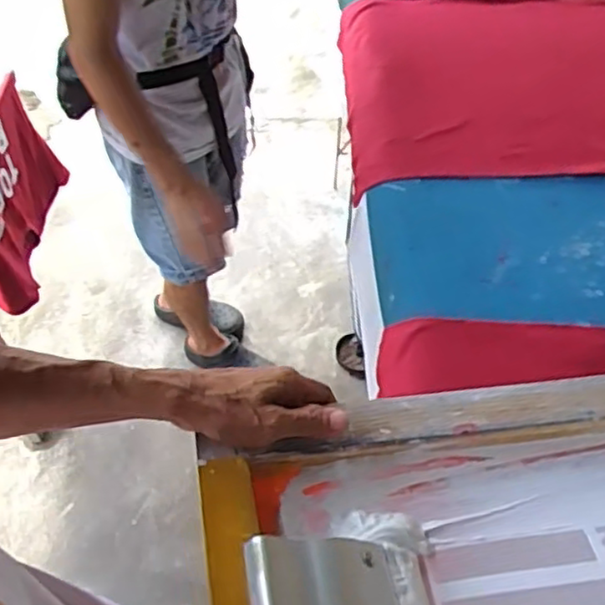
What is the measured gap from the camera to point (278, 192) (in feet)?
7.18

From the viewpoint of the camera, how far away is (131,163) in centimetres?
111.5

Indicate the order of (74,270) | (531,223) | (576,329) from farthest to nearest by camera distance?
(74,270), (531,223), (576,329)

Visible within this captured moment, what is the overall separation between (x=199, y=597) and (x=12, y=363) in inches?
44.63

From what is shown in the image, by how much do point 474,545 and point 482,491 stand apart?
0.05 m

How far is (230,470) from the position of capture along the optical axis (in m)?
0.53

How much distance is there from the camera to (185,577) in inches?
58.14

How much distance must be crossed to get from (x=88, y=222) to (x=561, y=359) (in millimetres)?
1703

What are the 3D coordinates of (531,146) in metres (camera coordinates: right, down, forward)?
(0.328, -0.227, 0.977)

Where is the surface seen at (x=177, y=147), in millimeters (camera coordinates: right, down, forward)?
(-213, -265, 1101)

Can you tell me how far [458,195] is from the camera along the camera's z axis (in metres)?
0.92

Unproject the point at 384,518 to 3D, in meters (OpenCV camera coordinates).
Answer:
(0.062, 0.167, 0.537)

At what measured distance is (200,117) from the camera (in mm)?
1110

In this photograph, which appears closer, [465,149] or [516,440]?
[516,440]

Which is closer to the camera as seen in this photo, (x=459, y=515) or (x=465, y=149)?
(x=459, y=515)

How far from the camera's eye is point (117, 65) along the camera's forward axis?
0.99m

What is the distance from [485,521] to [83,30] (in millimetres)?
841

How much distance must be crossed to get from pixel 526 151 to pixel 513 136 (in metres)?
0.04

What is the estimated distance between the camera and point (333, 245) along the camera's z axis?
2.08m

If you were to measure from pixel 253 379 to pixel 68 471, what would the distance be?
1.24 metres

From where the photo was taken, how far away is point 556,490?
57.9cm

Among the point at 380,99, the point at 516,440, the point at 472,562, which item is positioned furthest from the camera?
the point at 380,99

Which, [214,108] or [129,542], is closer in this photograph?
[214,108]
